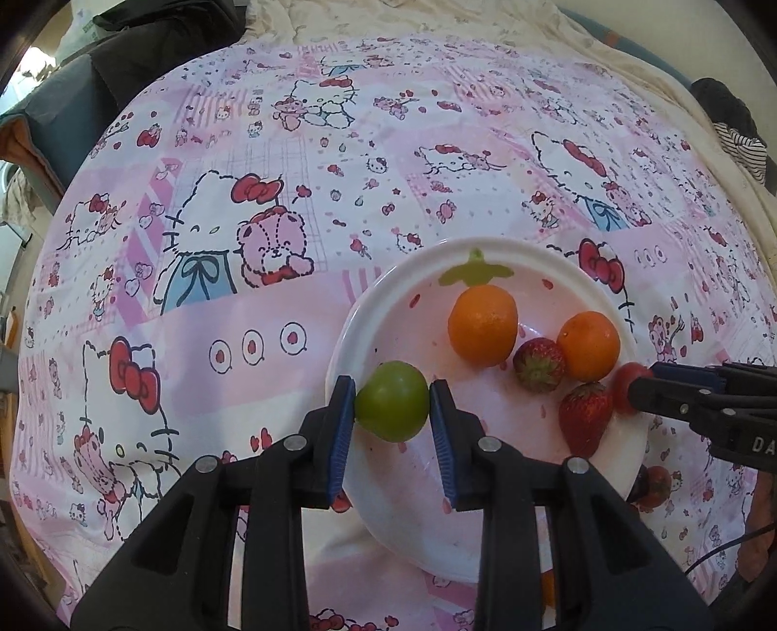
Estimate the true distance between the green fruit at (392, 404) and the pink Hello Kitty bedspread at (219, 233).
0.154 meters.
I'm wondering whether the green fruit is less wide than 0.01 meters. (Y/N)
N.
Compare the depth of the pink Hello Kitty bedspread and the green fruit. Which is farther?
The pink Hello Kitty bedspread.
